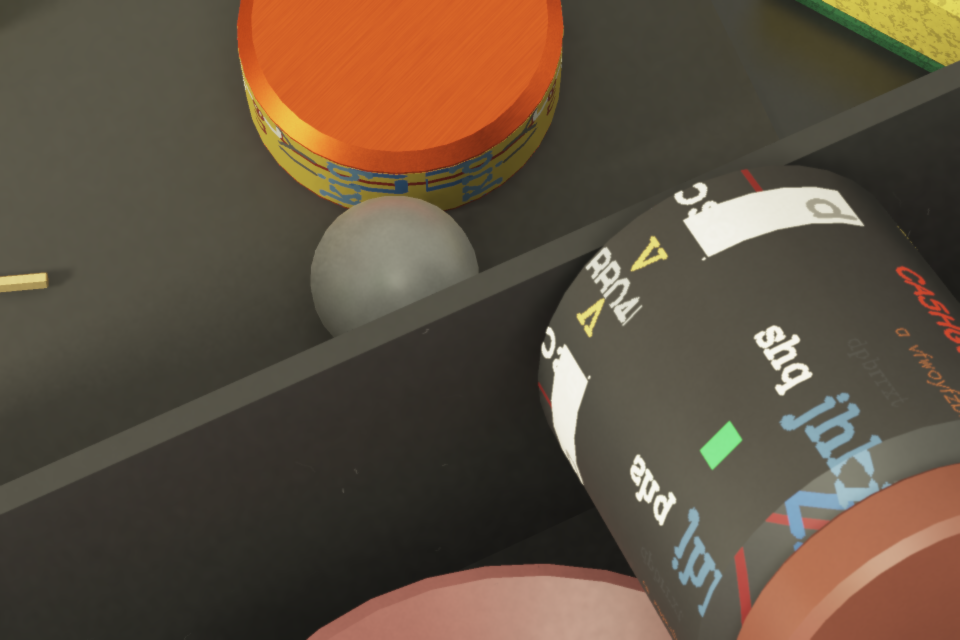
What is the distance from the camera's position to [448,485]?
0.594 metres

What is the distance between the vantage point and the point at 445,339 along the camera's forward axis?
20.22 inches

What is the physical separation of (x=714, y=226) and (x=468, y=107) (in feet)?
0.618

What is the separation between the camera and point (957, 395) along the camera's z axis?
1.496 ft

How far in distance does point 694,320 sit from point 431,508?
0.463ft

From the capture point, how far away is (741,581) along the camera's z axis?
0.453 metres

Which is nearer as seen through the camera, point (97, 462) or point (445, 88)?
point (97, 462)

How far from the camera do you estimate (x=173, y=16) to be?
2.362ft

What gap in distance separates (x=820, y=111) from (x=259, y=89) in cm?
15.3

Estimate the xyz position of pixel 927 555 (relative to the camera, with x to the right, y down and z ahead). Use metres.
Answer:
(0.075, 0.039, 0.437)

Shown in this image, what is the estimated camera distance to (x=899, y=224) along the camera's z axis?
1.898 feet

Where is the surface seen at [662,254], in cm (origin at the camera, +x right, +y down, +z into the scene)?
(3.4, -1.2, 49.1)

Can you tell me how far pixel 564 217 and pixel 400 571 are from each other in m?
0.115

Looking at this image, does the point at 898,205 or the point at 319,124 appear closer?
the point at 898,205

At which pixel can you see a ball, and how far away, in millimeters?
(386, 260), 645 millimeters

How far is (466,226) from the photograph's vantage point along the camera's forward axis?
0.696 m

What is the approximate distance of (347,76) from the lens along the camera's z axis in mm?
673
